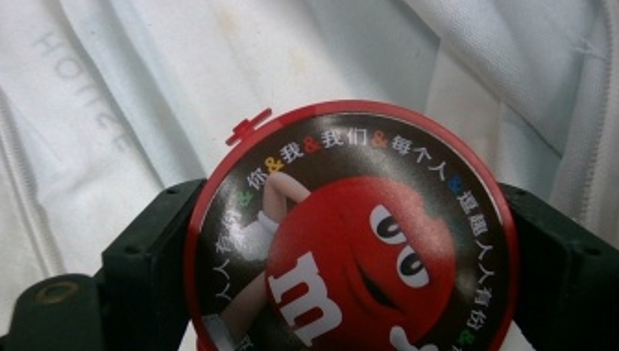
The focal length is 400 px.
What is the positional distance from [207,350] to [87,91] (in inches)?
4.75

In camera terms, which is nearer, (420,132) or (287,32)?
(420,132)

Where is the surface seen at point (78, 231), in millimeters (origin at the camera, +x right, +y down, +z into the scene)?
(-89, 22, 154)

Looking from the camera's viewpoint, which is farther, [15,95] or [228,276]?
[15,95]

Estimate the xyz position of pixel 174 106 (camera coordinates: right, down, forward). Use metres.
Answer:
(-0.056, -0.029, 0.167)

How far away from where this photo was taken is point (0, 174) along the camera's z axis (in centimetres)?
14.8

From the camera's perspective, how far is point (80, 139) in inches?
5.91

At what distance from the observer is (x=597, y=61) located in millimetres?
111

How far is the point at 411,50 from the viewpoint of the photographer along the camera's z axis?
168 millimetres

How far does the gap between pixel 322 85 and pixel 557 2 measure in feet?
0.28

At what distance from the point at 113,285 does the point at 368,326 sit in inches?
1.66

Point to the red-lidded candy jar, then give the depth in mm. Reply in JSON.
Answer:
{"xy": [353, 252], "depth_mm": 65}

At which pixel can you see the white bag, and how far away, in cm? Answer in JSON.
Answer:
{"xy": [84, 87], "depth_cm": 14.9}

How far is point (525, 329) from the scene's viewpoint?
0.234 ft

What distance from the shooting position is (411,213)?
6.4 centimetres

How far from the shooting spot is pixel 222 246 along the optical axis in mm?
66

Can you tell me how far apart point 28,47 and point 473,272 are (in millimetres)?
167

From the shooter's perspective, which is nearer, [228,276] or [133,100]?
[228,276]

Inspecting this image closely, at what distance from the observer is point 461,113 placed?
0.499ft
